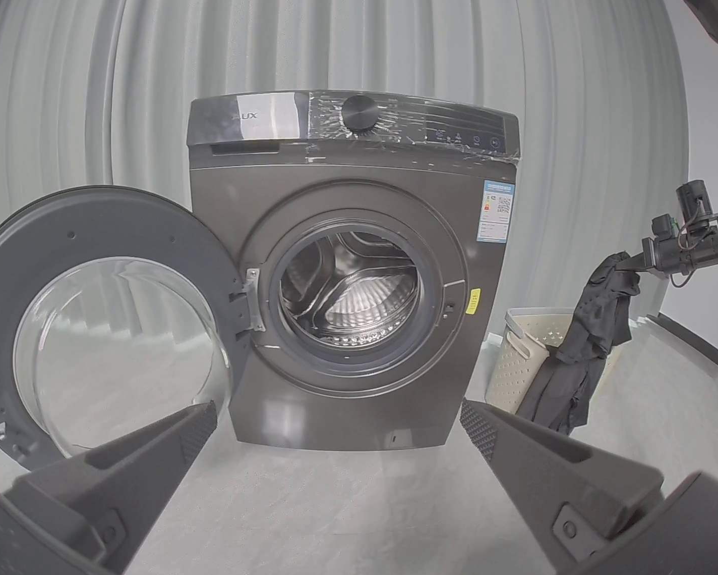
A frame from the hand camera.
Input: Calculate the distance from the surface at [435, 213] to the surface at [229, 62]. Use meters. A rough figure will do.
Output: roughly 0.95 m
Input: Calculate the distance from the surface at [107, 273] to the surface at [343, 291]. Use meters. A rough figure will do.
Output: roughly 0.63 m
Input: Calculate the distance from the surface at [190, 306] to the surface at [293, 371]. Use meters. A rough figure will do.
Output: roughly 0.29 m
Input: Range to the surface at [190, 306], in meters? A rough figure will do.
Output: About 0.34 m.
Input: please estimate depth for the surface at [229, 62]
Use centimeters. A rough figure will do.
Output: Maybe 69 cm.
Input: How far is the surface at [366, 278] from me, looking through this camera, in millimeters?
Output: Estimated at 805 mm.
